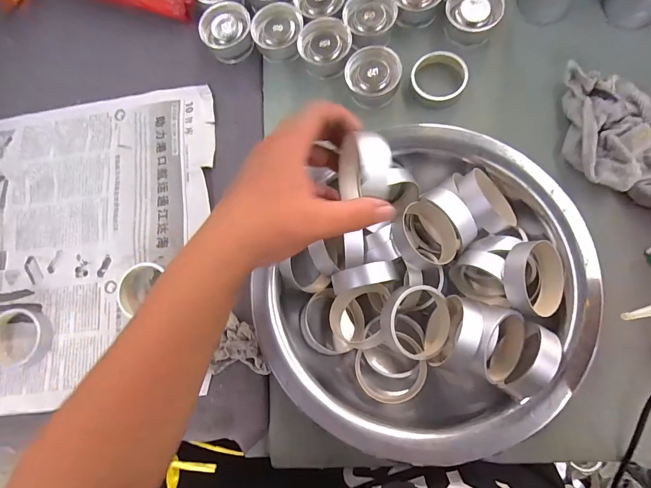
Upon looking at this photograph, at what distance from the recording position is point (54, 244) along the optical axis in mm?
440

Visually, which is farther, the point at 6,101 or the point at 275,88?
the point at 6,101

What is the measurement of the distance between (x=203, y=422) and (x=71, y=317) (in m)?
0.20

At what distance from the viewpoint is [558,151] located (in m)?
0.40

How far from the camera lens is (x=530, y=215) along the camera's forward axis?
1.134 ft

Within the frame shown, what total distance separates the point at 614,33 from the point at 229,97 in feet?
1.54

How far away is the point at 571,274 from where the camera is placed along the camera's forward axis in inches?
12.67

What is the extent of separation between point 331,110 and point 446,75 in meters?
0.24

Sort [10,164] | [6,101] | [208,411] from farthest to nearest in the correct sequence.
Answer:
1. [6,101]
2. [10,164]
3. [208,411]

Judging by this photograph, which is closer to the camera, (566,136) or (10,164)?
(566,136)

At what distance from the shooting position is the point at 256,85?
1.522ft

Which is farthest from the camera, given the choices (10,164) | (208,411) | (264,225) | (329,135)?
(10,164)

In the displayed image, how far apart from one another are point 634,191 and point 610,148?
52 millimetres

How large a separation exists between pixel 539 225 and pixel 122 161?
1.582 ft

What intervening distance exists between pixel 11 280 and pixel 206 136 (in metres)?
0.29

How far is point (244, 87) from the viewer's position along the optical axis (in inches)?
18.22

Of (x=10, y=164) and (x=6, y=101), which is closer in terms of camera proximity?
(x=10, y=164)

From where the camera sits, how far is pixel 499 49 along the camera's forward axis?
438mm

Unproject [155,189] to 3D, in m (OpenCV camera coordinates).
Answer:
(-0.210, -0.066, 0.444)

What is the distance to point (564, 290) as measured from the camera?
0.32m

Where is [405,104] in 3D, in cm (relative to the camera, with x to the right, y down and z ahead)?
(9.7, -16.9, 44.1)

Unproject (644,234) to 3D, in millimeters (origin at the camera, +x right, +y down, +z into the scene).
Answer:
(338, -9, 375)

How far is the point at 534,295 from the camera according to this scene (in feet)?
1.09
